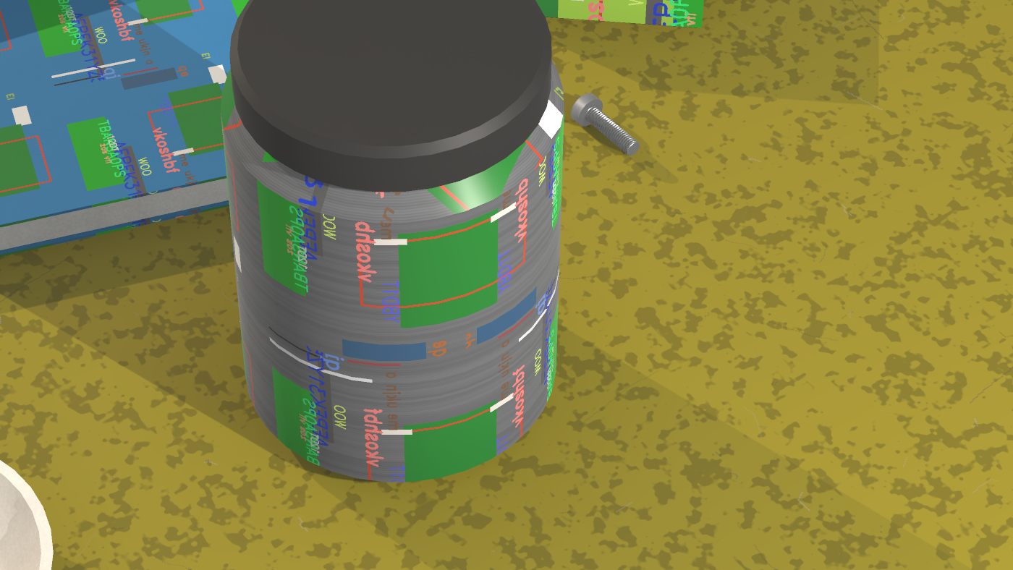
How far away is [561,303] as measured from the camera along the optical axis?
0.78 meters

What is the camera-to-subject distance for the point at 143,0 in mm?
847

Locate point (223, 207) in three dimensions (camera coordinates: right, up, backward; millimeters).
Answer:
(-81, 22, -805)

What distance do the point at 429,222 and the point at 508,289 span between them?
1.58 inches

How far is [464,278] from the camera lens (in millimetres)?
678

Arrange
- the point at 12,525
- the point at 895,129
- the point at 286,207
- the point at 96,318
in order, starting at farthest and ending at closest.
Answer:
the point at 895,129 → the point at 96,318 → the point at 12,525 → the point at 286,207

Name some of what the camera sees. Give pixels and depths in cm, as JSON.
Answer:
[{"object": "jar", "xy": [395, 227], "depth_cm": 65.9}]

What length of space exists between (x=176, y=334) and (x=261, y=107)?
0.13 meters

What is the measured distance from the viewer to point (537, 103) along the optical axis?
2.182ft

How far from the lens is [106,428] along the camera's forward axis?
29.44 inches

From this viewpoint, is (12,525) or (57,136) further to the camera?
(57,136)

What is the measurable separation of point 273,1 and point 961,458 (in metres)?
0.22

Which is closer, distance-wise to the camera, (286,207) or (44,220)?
(286,207)

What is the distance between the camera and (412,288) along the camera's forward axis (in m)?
0.68

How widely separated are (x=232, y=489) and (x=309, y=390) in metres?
0.04

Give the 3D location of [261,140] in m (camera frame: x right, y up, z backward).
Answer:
(-0.058, 0.034, -0.663)

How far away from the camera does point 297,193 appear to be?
66.2 cm

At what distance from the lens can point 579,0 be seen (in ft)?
2.80
